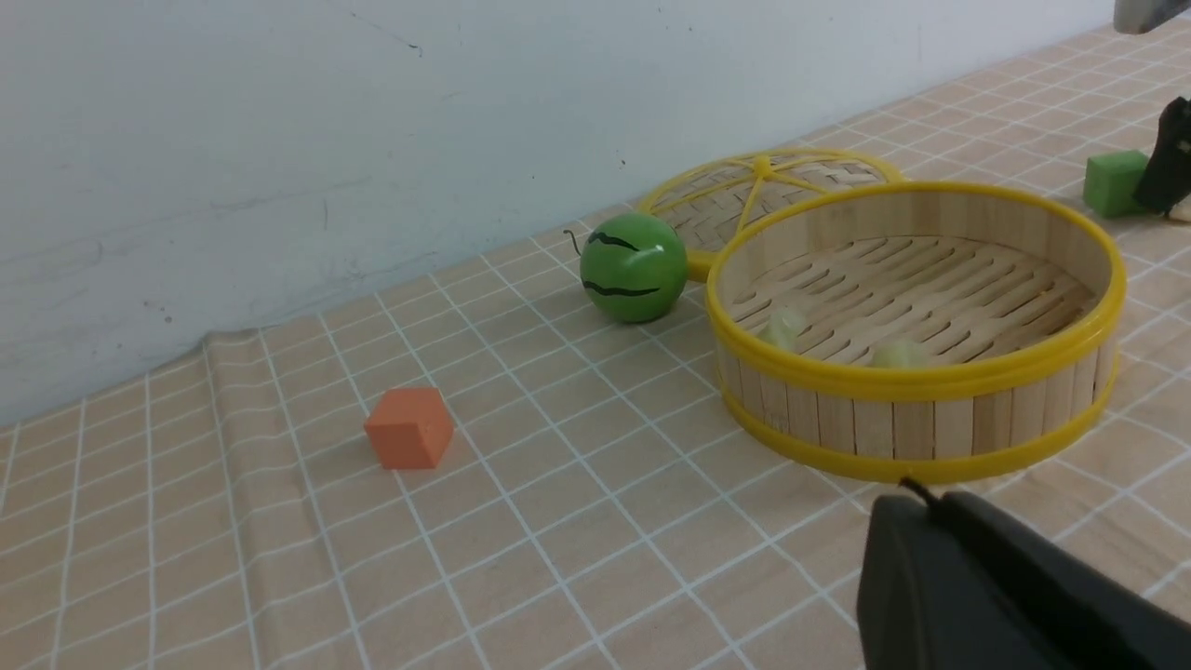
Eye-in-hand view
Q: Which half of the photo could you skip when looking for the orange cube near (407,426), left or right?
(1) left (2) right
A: (2)
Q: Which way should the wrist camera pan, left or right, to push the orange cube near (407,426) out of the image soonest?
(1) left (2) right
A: (2)
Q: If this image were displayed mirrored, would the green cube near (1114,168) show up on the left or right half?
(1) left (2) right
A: (1)
